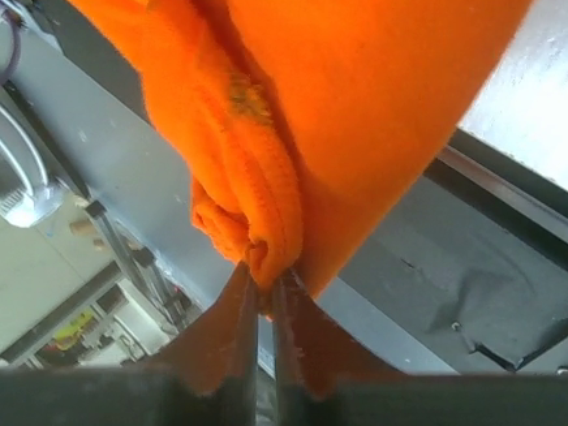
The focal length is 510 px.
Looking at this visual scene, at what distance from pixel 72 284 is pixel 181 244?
2.42m

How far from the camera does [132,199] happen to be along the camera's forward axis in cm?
60.6

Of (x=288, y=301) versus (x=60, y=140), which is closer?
(x=288, y=301)

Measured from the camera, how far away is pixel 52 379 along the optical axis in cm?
3.4

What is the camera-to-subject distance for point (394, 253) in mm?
261

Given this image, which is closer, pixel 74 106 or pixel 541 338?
pixel 541 338

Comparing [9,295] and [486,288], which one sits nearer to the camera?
[486,288]

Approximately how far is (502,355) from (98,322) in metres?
2.80

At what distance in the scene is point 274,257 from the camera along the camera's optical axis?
0.13m

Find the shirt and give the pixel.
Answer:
(370,48)

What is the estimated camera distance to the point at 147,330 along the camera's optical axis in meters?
1.00

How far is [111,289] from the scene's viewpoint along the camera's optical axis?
2801 mm

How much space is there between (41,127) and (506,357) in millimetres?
662

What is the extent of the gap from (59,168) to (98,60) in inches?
16.38

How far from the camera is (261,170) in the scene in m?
0.13

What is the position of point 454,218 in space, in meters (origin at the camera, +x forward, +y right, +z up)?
(0.212, 0.071, -0.002)

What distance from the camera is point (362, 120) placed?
0.12 meters

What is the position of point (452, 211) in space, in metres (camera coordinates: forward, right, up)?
(0.211, 0.070, 0.001)
